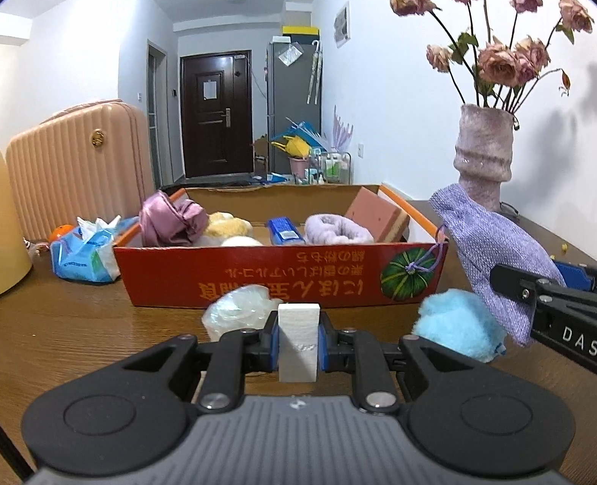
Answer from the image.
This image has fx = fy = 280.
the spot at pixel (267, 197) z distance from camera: 0.45 meters
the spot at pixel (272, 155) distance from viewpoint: 2.96 meters
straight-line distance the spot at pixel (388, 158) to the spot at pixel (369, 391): 1.51 meters
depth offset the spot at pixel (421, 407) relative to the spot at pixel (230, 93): -4.00 meters
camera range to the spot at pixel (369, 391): 0.06 meters
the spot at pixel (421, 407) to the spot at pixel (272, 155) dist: 3.09 meters
